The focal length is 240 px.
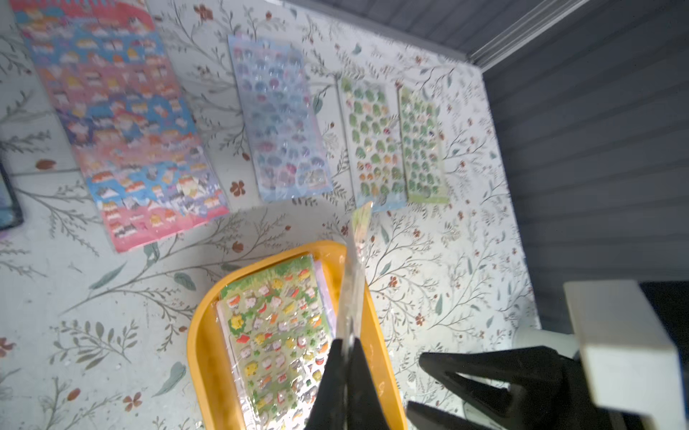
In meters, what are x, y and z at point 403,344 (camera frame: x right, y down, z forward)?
(0.086, 0.176, 0.350)

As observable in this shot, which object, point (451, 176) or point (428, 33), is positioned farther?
point (428, 33)

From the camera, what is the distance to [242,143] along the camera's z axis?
27.6cm

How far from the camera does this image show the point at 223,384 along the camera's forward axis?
210mm

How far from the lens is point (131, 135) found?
22.4 cm

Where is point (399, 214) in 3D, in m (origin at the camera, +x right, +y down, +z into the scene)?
(0.088, 0.000, 0.384)

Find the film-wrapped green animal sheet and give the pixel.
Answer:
(275, 335)

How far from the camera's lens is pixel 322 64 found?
349mm

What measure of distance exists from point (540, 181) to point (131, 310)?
739mm

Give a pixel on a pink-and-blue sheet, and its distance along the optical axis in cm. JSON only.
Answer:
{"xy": [122, 122], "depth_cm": 22.2}

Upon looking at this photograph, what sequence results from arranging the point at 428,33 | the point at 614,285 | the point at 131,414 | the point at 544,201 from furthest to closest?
the point at 544,201 > the point at 428,33 > the point at 131,414 > the point at 614,285

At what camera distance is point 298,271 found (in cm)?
26.0

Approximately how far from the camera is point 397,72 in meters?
0.431

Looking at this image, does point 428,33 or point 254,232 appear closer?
point 254,232

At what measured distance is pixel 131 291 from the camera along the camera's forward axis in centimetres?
20.9

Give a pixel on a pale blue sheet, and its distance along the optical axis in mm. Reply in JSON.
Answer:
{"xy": [279, 119], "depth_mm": 301}

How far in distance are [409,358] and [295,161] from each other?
1.007ft

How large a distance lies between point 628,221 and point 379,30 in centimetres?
57.4

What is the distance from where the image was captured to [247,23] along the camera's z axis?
299 mm

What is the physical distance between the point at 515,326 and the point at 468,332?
0.532 ft
